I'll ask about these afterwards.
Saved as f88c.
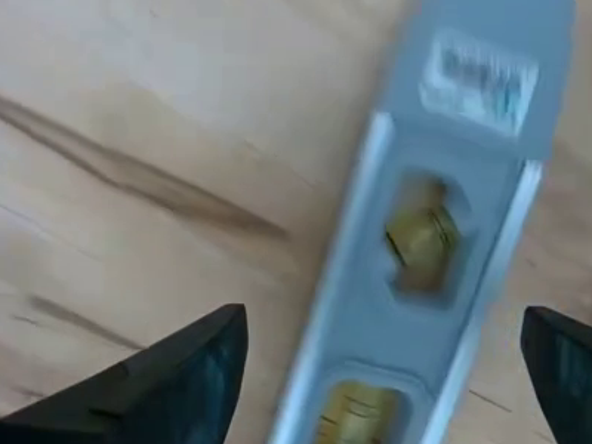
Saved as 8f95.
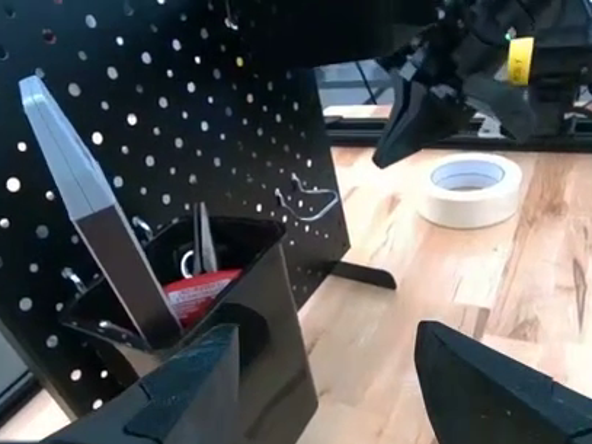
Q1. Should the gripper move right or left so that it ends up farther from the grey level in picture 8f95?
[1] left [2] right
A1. [2]

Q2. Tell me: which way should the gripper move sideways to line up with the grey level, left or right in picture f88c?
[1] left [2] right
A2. [2]

